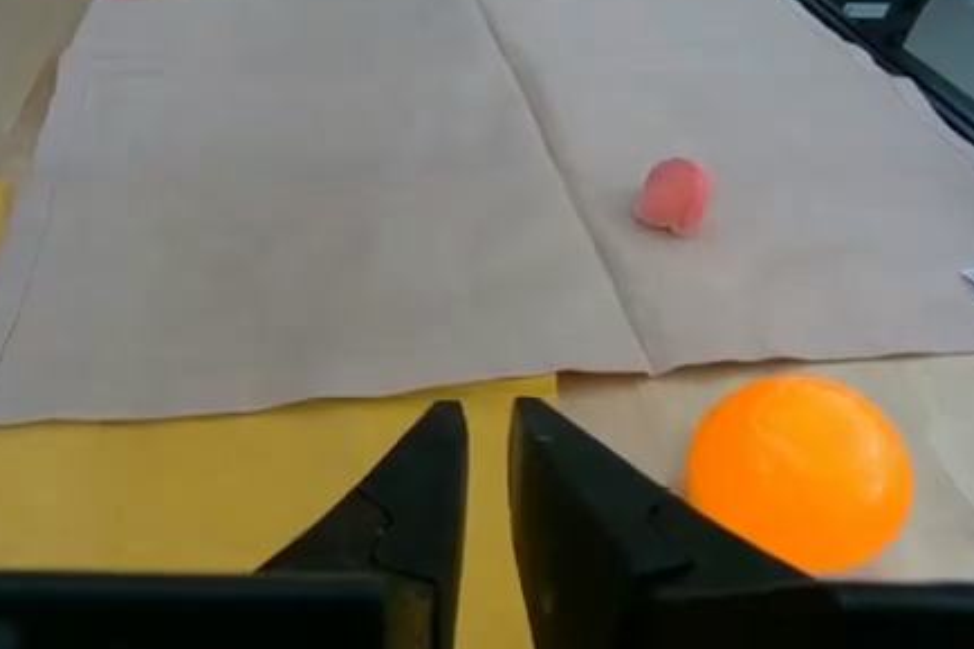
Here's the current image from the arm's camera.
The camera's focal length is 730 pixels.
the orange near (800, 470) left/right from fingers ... right: 8 centimetres
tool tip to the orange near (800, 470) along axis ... 6 centimetres
